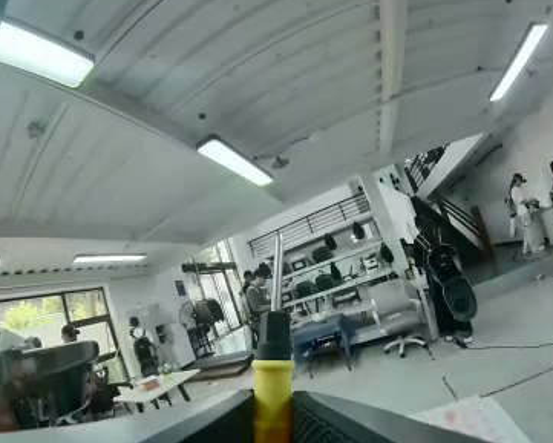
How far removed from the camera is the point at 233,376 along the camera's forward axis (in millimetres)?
3362

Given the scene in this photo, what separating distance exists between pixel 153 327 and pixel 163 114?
446.6 centimetres

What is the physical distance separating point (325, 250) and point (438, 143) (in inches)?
95.21

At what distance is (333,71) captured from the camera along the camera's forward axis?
1.937 meters

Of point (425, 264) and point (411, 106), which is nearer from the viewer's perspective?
point (425, 264)

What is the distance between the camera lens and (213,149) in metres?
1.883

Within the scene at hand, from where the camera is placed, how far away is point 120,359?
3879 mm

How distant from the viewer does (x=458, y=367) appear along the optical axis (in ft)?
4.861

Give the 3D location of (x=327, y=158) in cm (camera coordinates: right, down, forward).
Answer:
(72.3, -92.4, 340.1)

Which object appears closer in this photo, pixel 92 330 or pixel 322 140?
pixel 322 140

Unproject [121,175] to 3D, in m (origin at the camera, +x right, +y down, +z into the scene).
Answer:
(-1.551, -0.531, 2.161)

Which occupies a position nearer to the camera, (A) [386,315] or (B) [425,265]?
(B) [425,265]

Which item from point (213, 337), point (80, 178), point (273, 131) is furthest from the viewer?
point (213, 337)

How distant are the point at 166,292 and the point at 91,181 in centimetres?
406.7

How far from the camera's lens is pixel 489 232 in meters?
3.787

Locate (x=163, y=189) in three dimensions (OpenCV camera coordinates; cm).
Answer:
(-137.0, -43.4, 273.6)

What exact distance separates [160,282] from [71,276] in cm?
211.3

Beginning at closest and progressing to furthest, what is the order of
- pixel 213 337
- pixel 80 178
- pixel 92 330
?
1. pixel 80 178
2. pixel 92 330
3. pixel 213 337

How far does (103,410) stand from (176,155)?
397.4cm

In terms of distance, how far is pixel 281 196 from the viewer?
402.4 cm

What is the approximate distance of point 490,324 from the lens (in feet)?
6.214

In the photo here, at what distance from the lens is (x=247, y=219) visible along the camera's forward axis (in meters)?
4.231

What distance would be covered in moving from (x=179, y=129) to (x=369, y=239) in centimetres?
256.7
